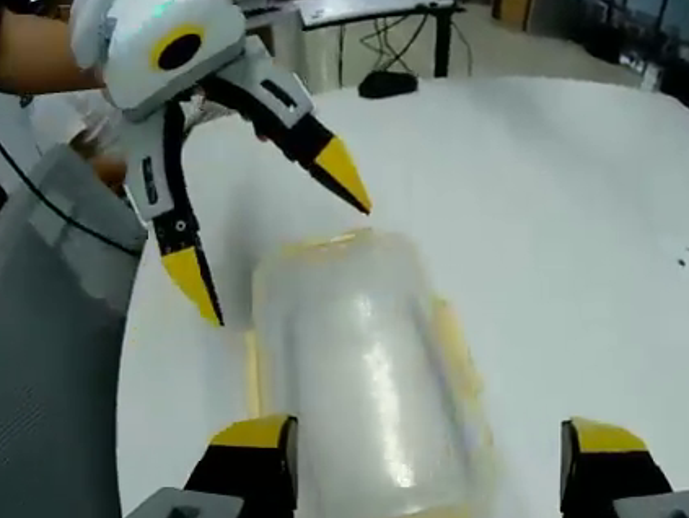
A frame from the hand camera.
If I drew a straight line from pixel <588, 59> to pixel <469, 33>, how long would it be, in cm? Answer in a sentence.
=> Taking depth into account, pixel <588, 59> and pixel <469, 33> are 147cm apart.
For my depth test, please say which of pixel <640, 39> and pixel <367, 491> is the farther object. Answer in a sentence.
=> Of pixel <640, 39> and pixel <367, 491>, the more distant from the viewpoint is pixel <640, 39>.
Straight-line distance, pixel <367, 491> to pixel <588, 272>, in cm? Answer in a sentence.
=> Taking depth into account, pixel <367, 491> and pixel <588, 272> are 26cm apart.
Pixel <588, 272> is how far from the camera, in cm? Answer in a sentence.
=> Looking through the camera, pixel <588, 272> is about 25cm away.
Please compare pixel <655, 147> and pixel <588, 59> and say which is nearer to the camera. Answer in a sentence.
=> Looking at pixel <655, 147> and pixel <588, 59>, what sits nearer the lens is pixel <655, 147>.
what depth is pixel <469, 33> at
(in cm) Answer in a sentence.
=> Pixel <469, 33> lies at roughly 320cm from the camera.
